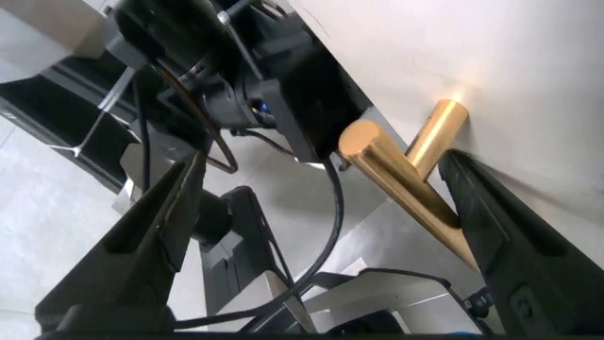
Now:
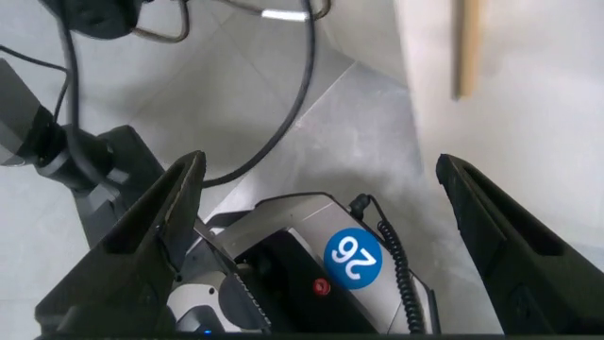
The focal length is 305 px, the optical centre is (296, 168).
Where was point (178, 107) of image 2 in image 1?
[295, 161]
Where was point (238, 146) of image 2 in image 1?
[349, 197]
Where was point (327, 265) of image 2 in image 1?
out of view
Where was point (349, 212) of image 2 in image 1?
[467, 309]
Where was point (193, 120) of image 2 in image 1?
[308, 173]
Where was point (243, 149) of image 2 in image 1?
[353, 200]
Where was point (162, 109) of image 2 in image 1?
[280, 163]
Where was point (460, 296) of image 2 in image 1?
out of view
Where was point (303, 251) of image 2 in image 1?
out of view
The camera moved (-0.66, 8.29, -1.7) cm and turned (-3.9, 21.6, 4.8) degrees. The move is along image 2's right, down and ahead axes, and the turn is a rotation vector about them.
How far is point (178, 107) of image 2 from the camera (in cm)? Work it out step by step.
Same point in image 1: (295, 161)
Lens distortion: small
With the camera's turn undone = (295, 161) rotated by (3.9, -21.6, -4.8) degrees = (172, 144)
Shift in y = 144 − 107 = 37 px
Pixels from centre = 144 − 168 = -24 px
Depth = (focal length × move down − pixels from centre × move ahead) ÷ shift = (305 × 8.29 − (-24) × (-1.7)) ÷ 37 = (2528.45 − 40.8) ÷ 37 = 2487.65 ÷ 37 = 67.2 cm
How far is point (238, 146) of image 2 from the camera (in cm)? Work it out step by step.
Same point in image 1: (349, 197)
Lens distortion: small
With the camera's turn undone = (349, 197) rotated by (3.9, -21.6, -4.8) degrees = (234, 176)
Shift in y = 176 − 146 = 30 px
Pixels from centre = 176 − 168 = 8 px
Depth = (focal length × move down − pixels from centre × move ahead) ÷ shift = (305 × 8.29 − 8 × (-1.7)) ÷ 30 = (2528.45 − (-13.6)) ÷ 30 = 2542.05 ÷ 30 = 84.7 cm
